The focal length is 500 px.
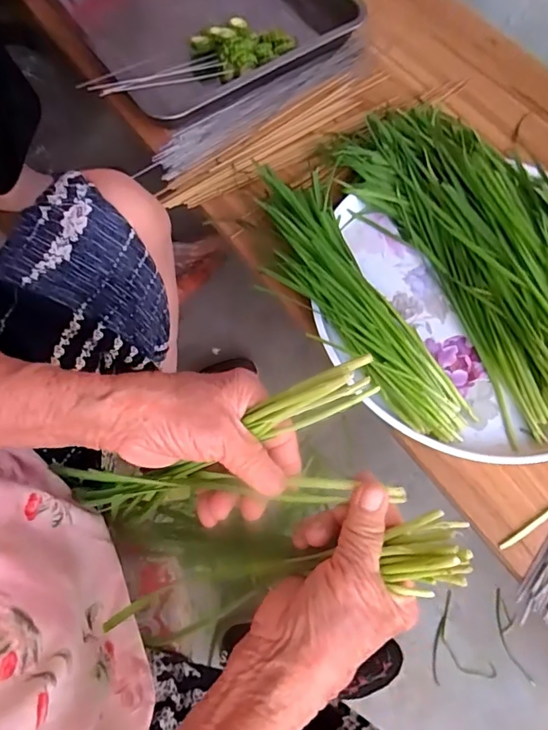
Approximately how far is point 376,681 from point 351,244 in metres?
0.550

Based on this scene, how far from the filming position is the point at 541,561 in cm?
44.1

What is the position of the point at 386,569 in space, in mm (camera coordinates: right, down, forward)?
(62, 113, 276)

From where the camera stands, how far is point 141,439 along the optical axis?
28.0cm

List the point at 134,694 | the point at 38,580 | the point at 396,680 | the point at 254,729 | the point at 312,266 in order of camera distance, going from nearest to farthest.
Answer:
the point at 254,729
the point at 38,580
the point at 134,694
the point at 312,266
the point at 396,680

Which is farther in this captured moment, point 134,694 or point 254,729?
point 134,694

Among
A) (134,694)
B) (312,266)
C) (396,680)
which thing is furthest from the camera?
(396,680)

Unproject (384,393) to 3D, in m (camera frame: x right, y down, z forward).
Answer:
(0.104, 0.027, 0.468)

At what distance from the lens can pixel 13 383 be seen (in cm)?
27.1

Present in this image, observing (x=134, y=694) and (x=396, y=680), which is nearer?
(x=134, y=694)

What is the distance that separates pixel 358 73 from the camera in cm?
64.9

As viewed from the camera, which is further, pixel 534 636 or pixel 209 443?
pixel 534 636

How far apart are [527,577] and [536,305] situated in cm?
24.6

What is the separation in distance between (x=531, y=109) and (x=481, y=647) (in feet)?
2.352

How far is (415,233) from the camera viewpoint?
1.803 feet

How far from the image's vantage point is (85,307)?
412 millimetres

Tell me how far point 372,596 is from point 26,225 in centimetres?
37.4

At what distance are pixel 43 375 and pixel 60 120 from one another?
76.1 centimetres

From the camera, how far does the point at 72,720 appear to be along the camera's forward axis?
0.840 feet

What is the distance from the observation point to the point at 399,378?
0.464 metres

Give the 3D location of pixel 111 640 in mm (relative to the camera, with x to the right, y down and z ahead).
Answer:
(-114, 194, 350)

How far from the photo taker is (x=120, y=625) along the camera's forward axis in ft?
1.191

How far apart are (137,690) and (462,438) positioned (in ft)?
1.108
